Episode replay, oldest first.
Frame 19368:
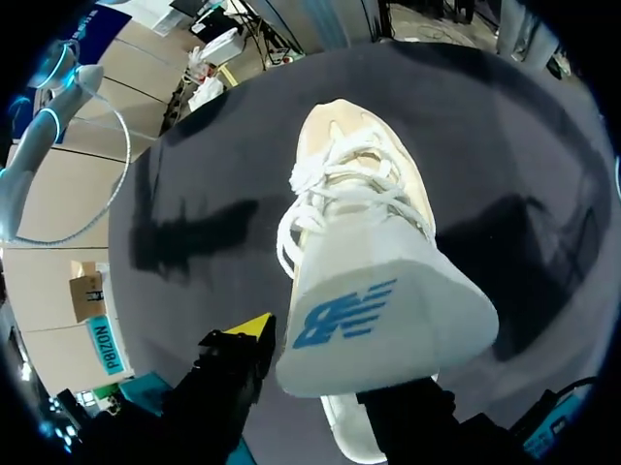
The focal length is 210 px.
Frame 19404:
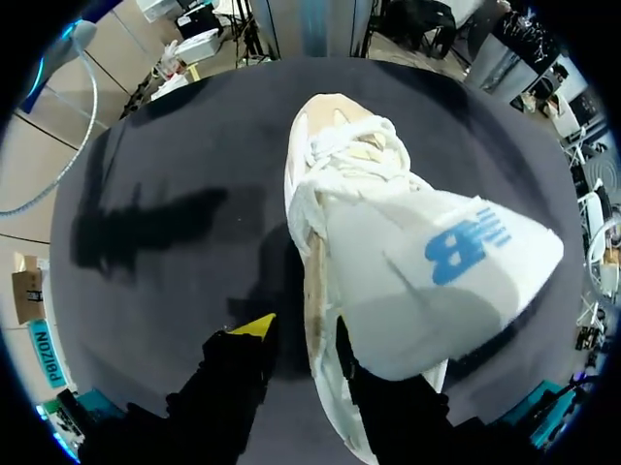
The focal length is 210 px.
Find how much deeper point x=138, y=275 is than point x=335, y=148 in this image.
8.3 cm
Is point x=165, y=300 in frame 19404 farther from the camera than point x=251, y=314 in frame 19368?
nope
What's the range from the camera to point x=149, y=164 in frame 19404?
21.4 cm
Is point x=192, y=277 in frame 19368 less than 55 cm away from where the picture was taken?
yep
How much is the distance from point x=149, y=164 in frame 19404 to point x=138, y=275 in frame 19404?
15.4 cm
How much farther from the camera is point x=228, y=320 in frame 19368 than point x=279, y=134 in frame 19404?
4.8 cm
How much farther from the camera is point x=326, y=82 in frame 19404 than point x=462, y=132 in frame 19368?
6.2 cm
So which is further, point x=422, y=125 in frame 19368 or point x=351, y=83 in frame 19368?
point x=351, y=83 in frame 19368
